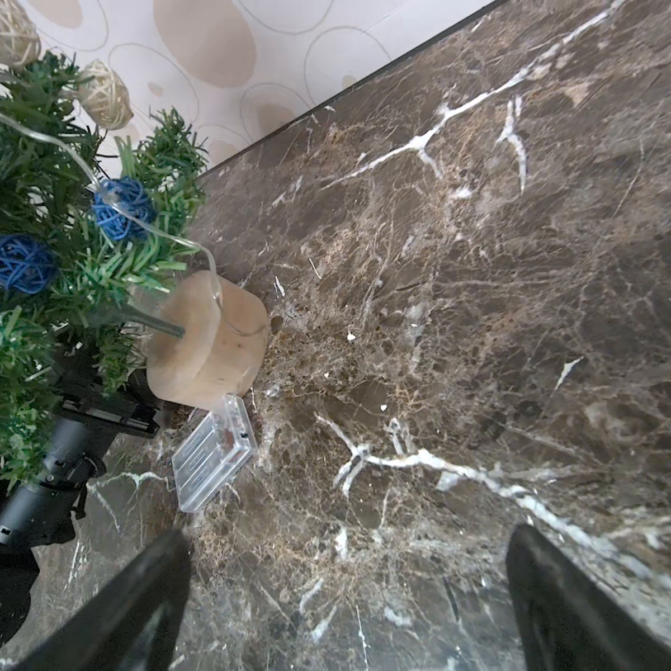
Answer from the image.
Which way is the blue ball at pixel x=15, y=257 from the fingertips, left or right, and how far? Should be 0.178 m left.
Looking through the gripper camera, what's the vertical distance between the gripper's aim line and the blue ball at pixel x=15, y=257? Approximately 0.033 m up.
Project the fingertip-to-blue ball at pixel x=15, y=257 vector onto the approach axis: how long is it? 0.131 m ahead.
